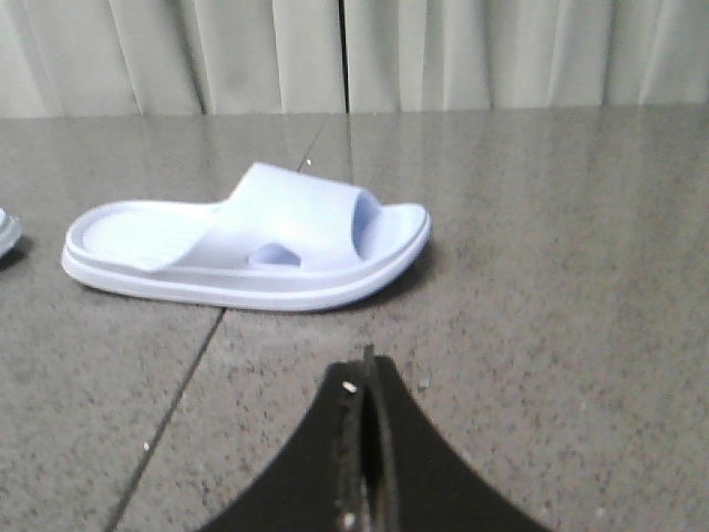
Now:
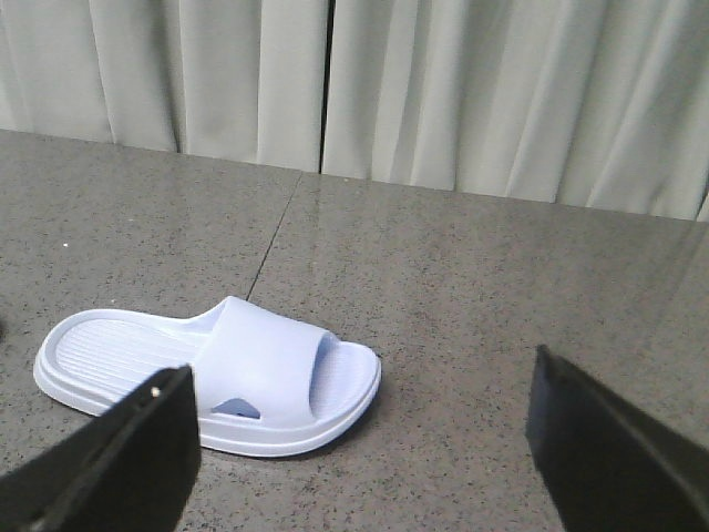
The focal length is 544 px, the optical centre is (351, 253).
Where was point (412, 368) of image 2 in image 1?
[467, 235]
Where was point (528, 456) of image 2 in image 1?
[615, 287]
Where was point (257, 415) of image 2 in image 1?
[297, 260]
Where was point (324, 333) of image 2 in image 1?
[362, 190]
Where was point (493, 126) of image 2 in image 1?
[524, 30]
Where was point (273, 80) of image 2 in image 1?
[288, 17]
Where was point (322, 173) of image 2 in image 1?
[350, 113]
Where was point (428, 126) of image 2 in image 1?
[454, 40]
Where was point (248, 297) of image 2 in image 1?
hidden
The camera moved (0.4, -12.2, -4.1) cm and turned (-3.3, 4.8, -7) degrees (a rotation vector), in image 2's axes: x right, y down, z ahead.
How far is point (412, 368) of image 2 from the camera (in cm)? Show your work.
In image 1: (467, 235)
Lens distortion: small
Without the rotation = (467, 235) rotated by (3.3, -4.8, 7) degrees = (424, 215)
Parallax in y = 215 - 368 = -153 px
Pixels from centre = 215 - 253 = -38 px
Depth = (focal length · move down - pixels from centre · move ahead) / parallax = (544 · (-12.2) - (-38) · (-4.1)) / (-153) = (-6636.8 - 155.8) / (-153) = -6792.6 / (-153) = 44.4 cm
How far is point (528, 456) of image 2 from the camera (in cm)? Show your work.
In image 1: (615, 287)
Lens distortion: small
Without the rotation = (615, 287) rotated by (3.3, -4.8, 7) degrees = (556, 283)
Parallax in y = 283 - 456 = -173 px
Pixels from centre = 283 - 253 = 30 px
Depth = (focal length · move down - pixels from centre · move ahead) / parallax = (544 · (-12.2) - 30 · (-4.1)) / (-173) = (-6636.8 - (-123)) / (-173) = -6513.8 / (-173) = 37.7 cm
